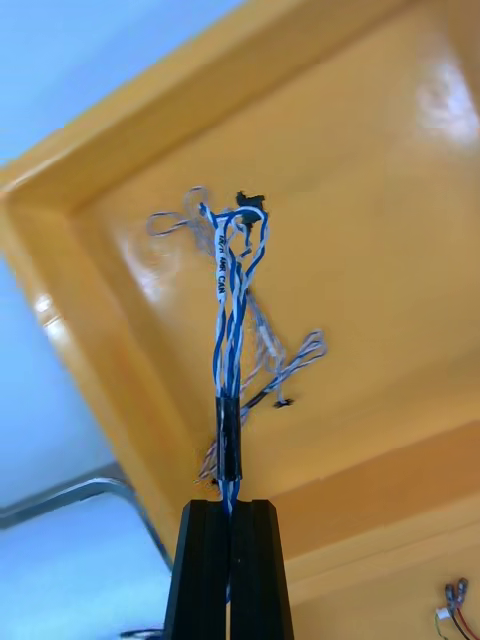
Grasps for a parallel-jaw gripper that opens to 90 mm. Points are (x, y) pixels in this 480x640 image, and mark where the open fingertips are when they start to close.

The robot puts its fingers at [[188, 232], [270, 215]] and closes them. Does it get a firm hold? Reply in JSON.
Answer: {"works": true}

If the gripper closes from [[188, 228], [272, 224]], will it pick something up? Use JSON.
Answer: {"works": true}

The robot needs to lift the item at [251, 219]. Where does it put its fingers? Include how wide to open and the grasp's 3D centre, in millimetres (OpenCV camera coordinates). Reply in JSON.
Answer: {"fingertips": [[190, 230], [267, 214]], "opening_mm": 43, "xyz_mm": [-2, -53, 215]}

